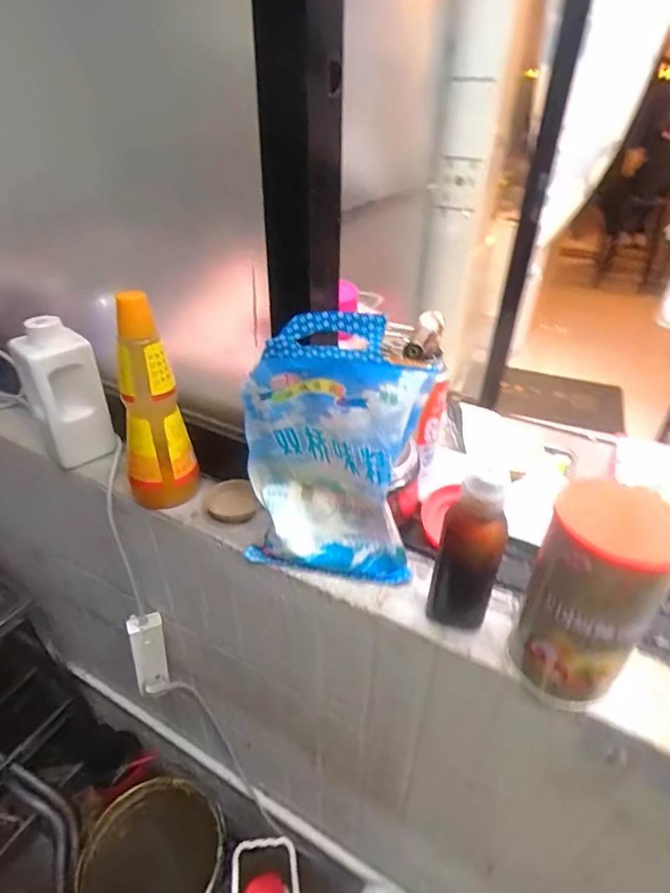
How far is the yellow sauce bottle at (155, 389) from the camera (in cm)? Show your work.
Endpoints: (140, 290), (168, 508)
True size ≈ 27.4 cm
Size in pixels = √((168 - 140)² + (508 - 290)²) = 220 px
Focal length ≈ 510 px
Depth = focal length · true size / size in pixels = 510 · 27.4 / 220 = 63.5 cm
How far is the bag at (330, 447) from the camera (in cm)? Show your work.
Endpoints: (344, 312), (344, 577)
True size ≈ 27.5 cm
Size in pixels = 577 - 312 = 265 px
Depth = focal length · true size / size in pixels = 510 · 27.5 / 265 = 52.9 cm
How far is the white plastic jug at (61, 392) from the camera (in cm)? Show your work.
Endpoints: (38, 316), (91, 462)
True size ≈ 22.1 cm
Size in pixels = √((91 - 38)² + (462 - 316)²) = 155 px
Depth = focal length · true size / size in pixels = 510 · 22.1 / 155 = 72.7 cm
